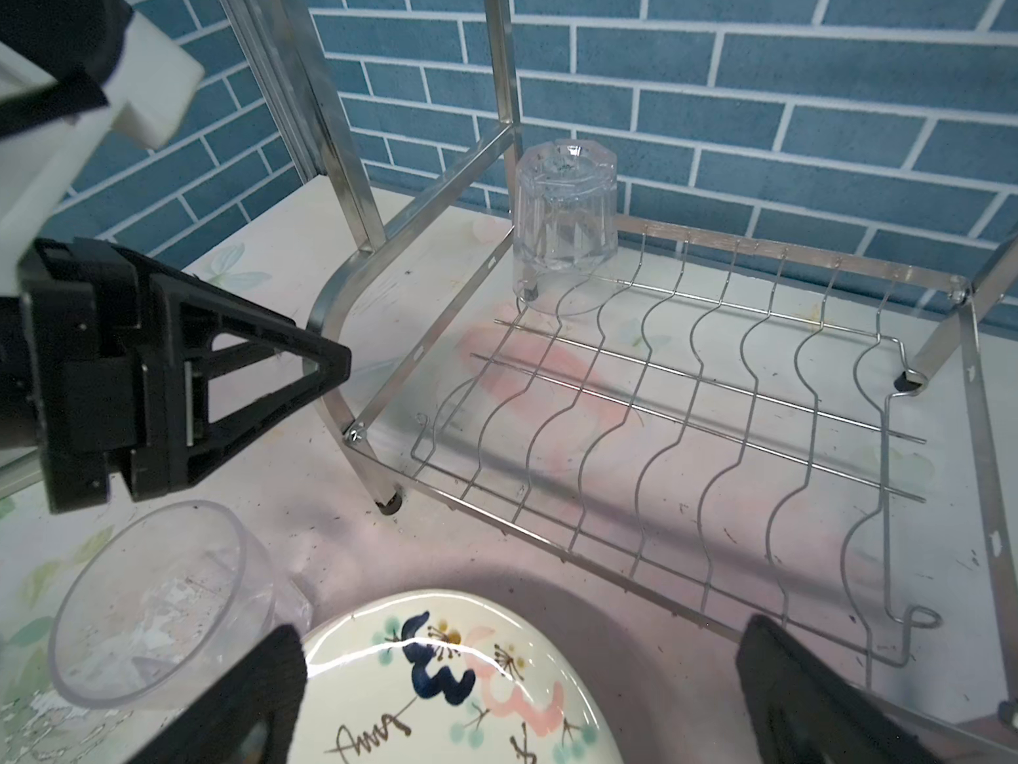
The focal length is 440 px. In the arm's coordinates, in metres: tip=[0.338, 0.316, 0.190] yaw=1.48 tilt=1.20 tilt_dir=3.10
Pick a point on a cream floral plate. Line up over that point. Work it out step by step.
Cream floral plate: at (453, 686)
Spot straight below the gripper: (544, 731)
Gap right in the image ≈ -0.045 m
Gap up in the image ≈ 0.018 m
Image right, in the arm's axes = (cos(yaw), sin(yaw)) = (cos(1.48), sin(1.48)) = (0.091, 0.996)
Image up, in the arm's axes = (-sin(yaw), cos(yaw)) = (-0.996, 0.091)
Move = gap right * image right + gap up * image up = -0.045 * (0.091, 0.996) + 0.018 * (-0.996, 0.091) = (-0.022, -0.043) m
Goal = tip + move = (0.338, 0.316) + (-0.022, -0.043) = (0.316, 0.273) m
Length of the move = sqrt((-0.022)^2 + (-0.043)^2) = 0.048 m
Already lined up (within 0.02 m)? 0.048 >= 0.02, so no
